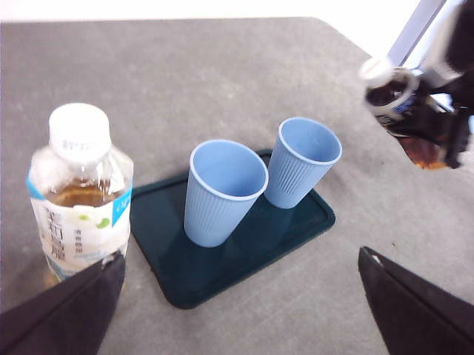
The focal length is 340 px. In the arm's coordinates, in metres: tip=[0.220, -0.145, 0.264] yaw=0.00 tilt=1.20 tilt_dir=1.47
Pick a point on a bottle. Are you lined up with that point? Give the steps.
Bottle: pixel (79, 175)
Where the gripper would land if lowered straight down: below the image
Error right in the image ≈ -0.087 m
Error up in the image ≈ 0.078 m
Image right, in the arm's axes = (cos(yaw), sin(yaw)) = (cos(0.00), sin(0.00)) = (1.000, 0.000)
Image up, in the arm's axes = (-sin(yaw), cos(yaw)) = (0.000, 1.000)
Move = error right × image right + error up × image up = -0.087 × (1.000, 0.000) + 0.078 × (0.000, 1.000) = (-0.087, 0.078) m
Target = tip + move = (0.220, -0.145) + (-0.087, 0.078) = (0.133, -0.067) m
Length of the move = √((-0.087)² + 0.078²) = 0.117 m
Lined up (within 0.02 m)? 0.117 ≥ 0.02, so no
